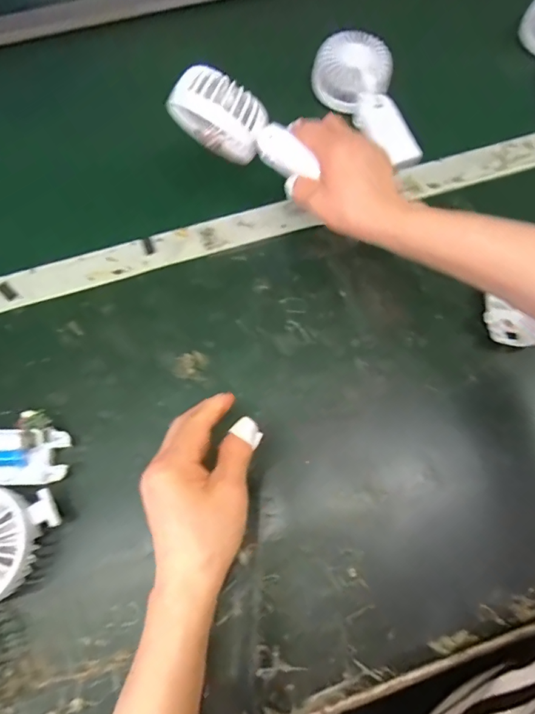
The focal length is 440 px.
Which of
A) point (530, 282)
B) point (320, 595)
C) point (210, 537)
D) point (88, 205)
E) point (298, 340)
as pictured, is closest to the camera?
point (210, 537)

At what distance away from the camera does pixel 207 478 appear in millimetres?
272

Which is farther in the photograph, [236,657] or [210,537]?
[236,657]

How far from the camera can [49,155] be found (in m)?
0.609

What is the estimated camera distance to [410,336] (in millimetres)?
421

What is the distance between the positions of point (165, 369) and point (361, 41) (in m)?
0.461

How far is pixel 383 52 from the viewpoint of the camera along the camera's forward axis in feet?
1.745

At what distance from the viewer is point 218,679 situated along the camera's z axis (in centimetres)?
32.5

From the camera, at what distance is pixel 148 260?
1.472 ft

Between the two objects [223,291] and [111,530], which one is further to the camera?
[223,291]

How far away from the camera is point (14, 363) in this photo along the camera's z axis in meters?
0.417

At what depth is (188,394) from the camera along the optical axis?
401mm

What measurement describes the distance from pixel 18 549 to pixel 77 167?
51.0 cm

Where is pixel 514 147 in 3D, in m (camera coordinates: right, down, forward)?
(0.283, -0.240, 0.507)

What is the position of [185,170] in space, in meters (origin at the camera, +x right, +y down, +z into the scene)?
(-0.117, -0.264, 0.626)

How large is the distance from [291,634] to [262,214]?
1.257 ft

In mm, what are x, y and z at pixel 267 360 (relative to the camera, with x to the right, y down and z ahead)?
(0, 4, 411)

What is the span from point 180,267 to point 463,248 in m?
0.262

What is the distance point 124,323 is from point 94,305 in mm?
38

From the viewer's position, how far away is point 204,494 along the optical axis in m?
0.260

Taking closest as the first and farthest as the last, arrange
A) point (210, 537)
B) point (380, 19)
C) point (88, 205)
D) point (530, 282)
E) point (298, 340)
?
point (210, 537) → point (530, 282) → point (298, 340) → point (88, 205) → point (380, 19)

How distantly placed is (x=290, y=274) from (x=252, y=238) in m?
0.058

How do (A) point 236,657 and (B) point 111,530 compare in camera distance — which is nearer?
(A) point 236,657
